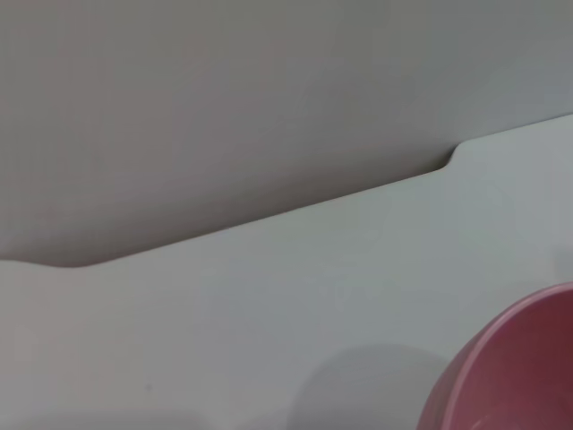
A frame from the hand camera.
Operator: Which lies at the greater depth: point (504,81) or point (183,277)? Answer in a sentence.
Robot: Given point (504,81) and point (183,277), the farther one from the lens is point (504,81).
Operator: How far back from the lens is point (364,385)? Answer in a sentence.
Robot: The estimated depth of point (364,385) from the camera is 30.7 cm.
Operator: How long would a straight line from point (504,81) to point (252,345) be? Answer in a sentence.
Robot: The Euclidean distance from point (504,81) to point (252,345) measures 32.4 cm.
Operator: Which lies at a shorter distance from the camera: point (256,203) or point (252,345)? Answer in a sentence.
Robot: Looking at point (256,203) and point (252,345), the camera sits closer to point (252,345).
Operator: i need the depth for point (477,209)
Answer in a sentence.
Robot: Along the camera's viewing axis, point (477,209) is 44.2 cm out.
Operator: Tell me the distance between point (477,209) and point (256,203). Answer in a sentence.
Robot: The vector from point (477,209) to point (256,203) has a length of 18.0 cm.
